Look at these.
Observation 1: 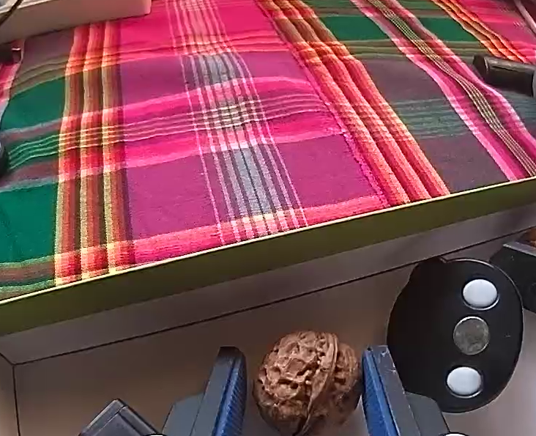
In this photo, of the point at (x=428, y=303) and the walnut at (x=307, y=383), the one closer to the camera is the walnut at (x=307, y=383).
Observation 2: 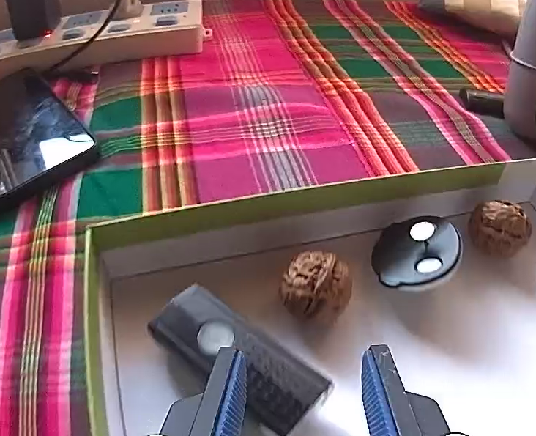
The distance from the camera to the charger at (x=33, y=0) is 31.9cm.
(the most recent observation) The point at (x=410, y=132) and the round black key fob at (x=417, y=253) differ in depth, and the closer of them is the round black key fob at (x=417, y=253).
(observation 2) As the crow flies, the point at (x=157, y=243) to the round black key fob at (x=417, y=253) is 11.2cm.
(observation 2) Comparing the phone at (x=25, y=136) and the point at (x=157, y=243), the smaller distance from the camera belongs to the point at (x=157, y=243).
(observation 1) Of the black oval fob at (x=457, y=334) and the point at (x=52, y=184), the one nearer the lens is the black oval fob at (x=457, y=334).
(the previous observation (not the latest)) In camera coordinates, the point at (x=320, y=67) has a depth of 23.7cm.
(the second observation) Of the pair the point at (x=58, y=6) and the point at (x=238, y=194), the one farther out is the point at (x=58, y=6).
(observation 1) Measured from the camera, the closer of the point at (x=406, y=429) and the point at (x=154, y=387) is the point at (x=406, y=429).
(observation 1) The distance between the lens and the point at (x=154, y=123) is 20.1cm.
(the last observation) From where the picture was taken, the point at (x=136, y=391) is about 16.1cm away.
